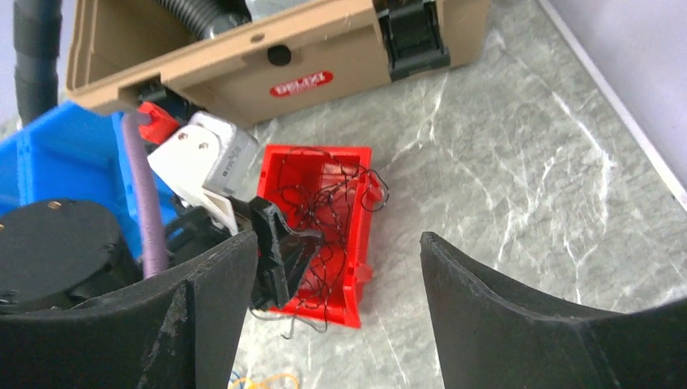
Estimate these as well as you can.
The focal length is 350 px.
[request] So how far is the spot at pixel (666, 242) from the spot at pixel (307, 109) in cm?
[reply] 42.0 cm
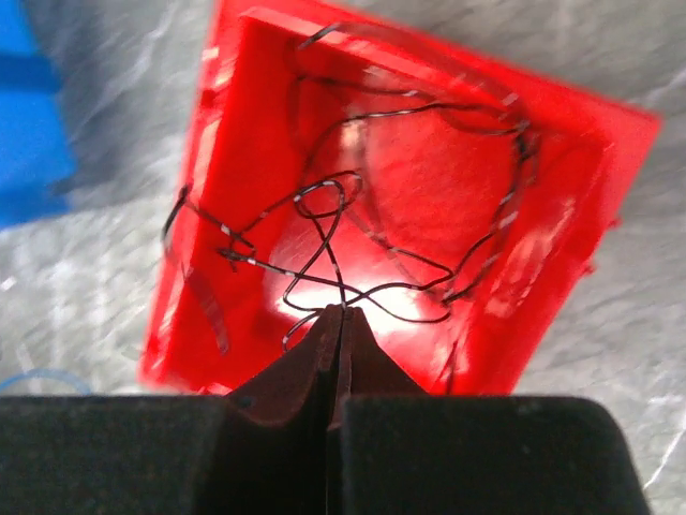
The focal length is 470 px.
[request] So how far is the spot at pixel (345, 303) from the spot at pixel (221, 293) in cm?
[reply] 6.1 cm
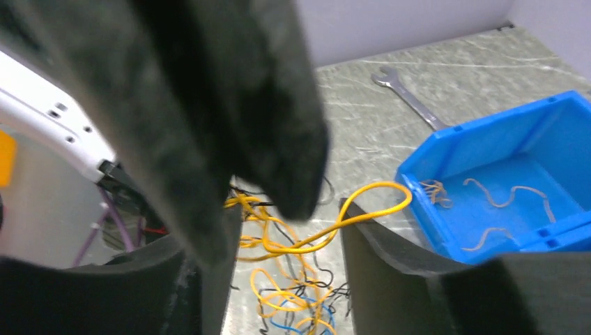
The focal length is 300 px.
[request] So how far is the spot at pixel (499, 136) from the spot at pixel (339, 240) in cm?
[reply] 25.5 cm
